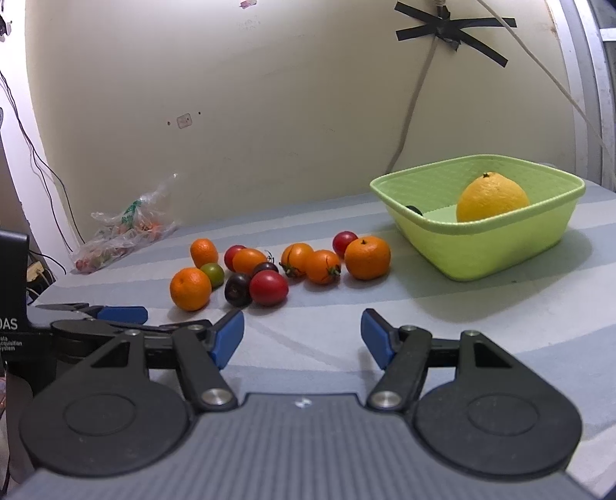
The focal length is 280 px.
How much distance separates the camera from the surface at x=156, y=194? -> 55.2 cm
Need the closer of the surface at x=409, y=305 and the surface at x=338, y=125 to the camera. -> The surface at x=409, y=305
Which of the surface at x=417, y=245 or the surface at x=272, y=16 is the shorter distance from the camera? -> The surface at x=417, y=245
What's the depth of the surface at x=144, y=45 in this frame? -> 41.3 cm
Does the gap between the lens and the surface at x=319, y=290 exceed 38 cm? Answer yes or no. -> No
